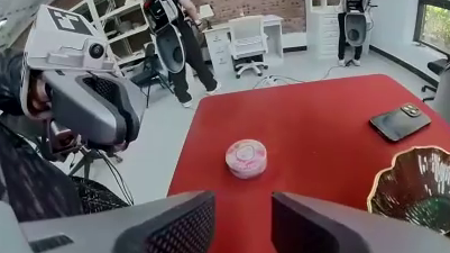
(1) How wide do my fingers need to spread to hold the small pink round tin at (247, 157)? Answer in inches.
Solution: ~2.6 inches
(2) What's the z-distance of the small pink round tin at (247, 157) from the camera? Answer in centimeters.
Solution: ~26.6 centimeters
